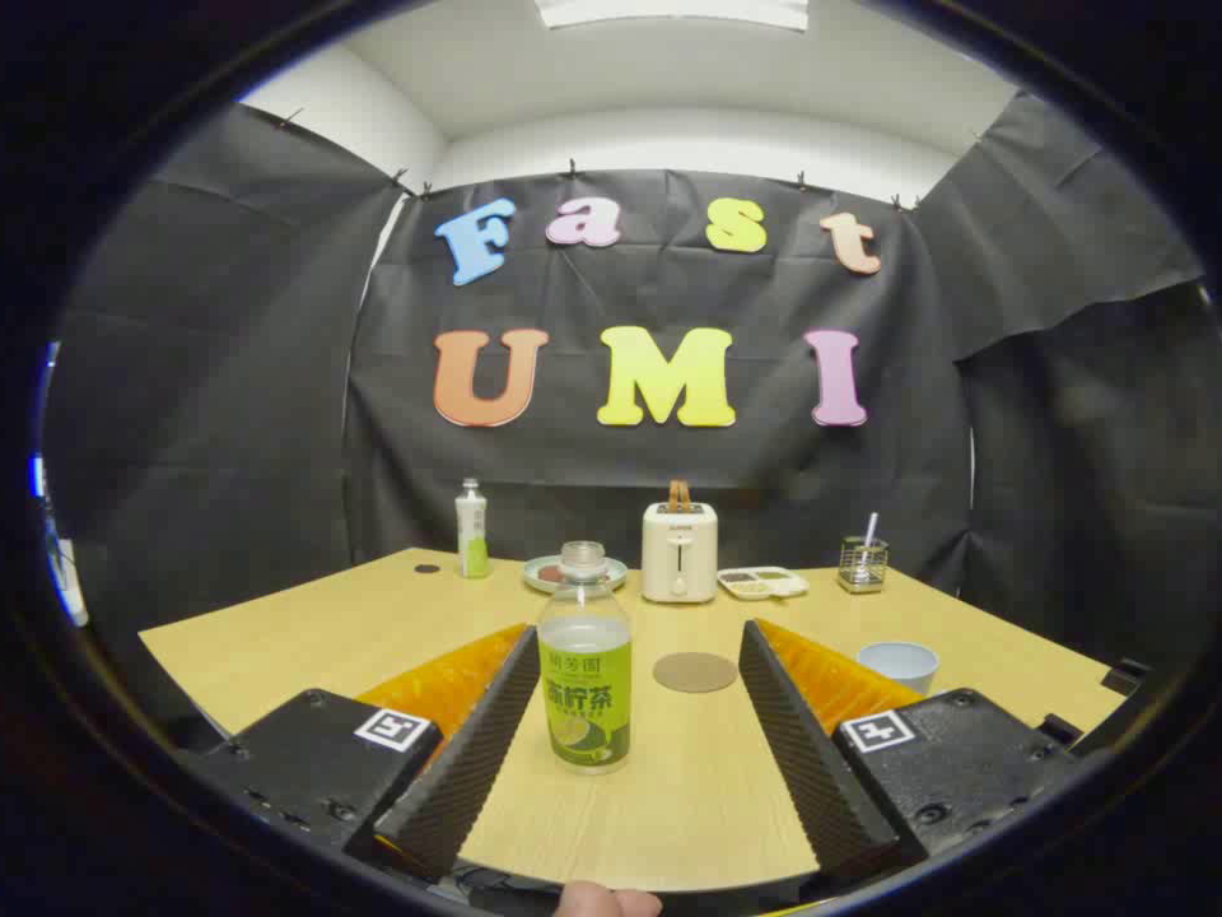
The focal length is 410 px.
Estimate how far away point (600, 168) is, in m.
0.995
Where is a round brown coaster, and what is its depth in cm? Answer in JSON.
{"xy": [696, 670], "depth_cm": 39.5}
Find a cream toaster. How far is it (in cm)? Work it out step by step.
Position in the image: (679, 550)
Edge pixels: (643, 550), (717, 550)
Size in the image = 717 - 643 = 74 px
Real size: about 11.9 cm
Distance from the camera = focal length * real size / size in the image = 410 * 11.9 / 74 = 65.9 cm
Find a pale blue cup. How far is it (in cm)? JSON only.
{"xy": [899, 664], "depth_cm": 25.1}
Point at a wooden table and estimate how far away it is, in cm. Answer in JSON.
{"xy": [331, 637], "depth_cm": 34.2}
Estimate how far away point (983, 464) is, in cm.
86.2
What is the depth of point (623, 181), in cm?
100.6
